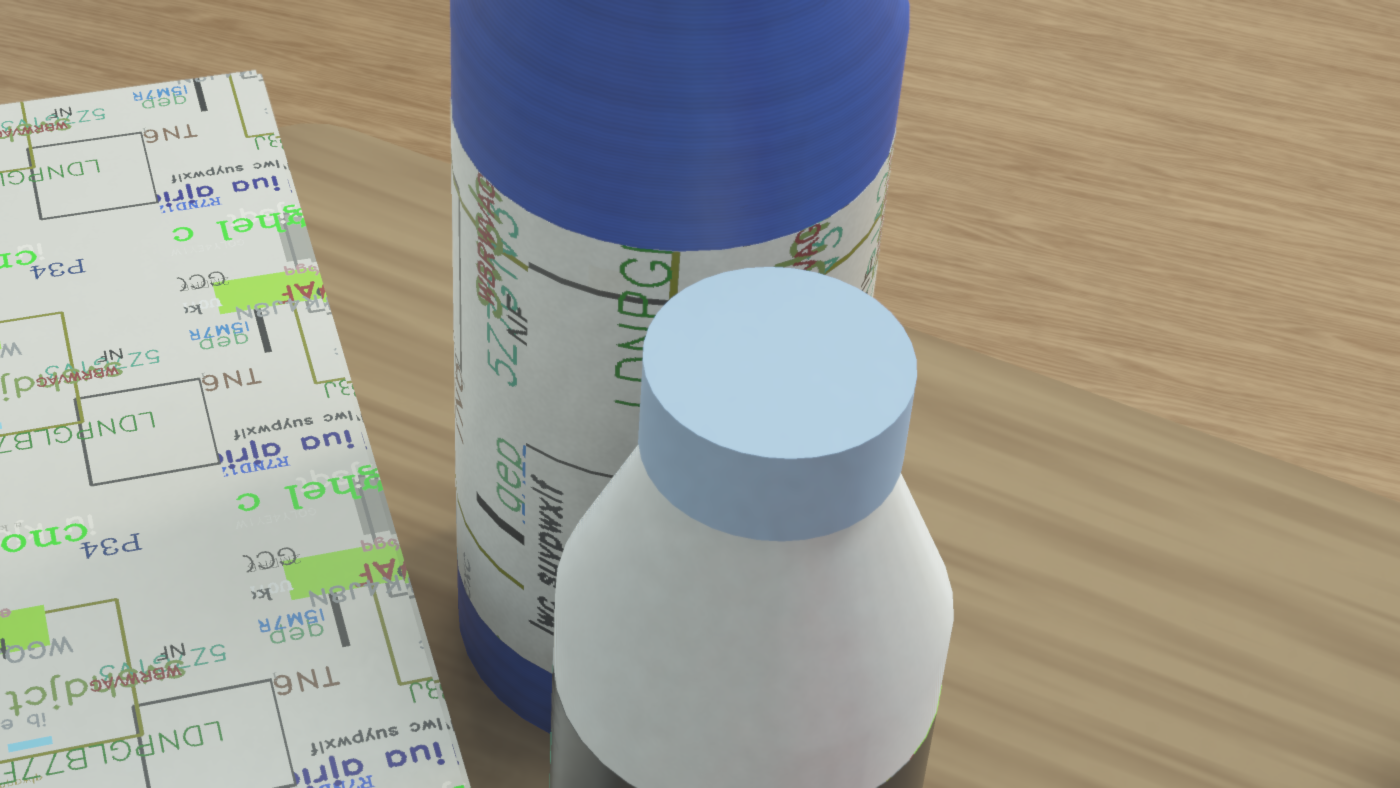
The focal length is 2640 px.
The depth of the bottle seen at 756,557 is 29 cm.
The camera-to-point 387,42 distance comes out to 206 cm.
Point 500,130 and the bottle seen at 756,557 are 7 cm apart.
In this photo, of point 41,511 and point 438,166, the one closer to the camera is point 41,511.
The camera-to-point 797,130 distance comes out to 33 cm.
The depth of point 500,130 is 33 cm.
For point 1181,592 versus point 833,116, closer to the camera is point 833,116.
